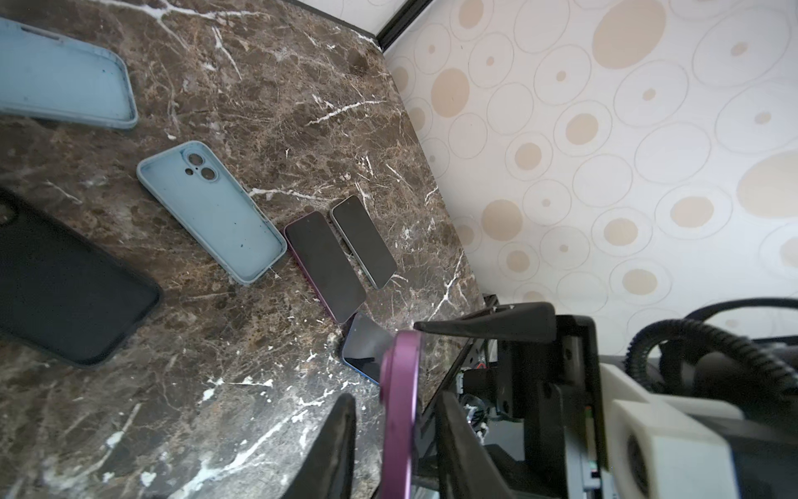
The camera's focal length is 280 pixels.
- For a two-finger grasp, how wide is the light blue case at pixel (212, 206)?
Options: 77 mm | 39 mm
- 77 mm
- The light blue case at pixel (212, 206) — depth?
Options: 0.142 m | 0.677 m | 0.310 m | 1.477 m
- 0.310 m
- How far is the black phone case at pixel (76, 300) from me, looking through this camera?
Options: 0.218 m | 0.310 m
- 0.218 m
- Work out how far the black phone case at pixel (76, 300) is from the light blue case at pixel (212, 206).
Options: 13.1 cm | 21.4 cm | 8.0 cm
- 13.1 cm
